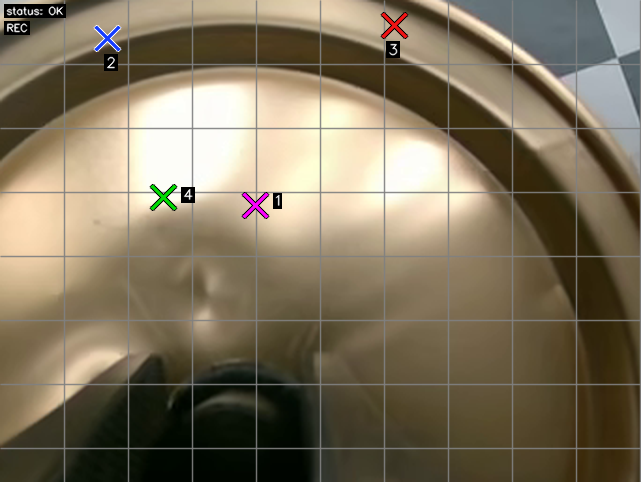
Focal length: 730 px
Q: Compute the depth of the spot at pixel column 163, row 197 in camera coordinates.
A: about 147 mm
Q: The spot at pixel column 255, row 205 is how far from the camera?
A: about 147 mm
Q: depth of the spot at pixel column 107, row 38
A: about 143 mm
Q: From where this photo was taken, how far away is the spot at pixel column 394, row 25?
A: about 143 mm
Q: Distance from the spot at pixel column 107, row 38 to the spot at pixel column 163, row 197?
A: about 34 mm
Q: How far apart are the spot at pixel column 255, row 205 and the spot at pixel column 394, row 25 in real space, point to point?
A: about 45 mm
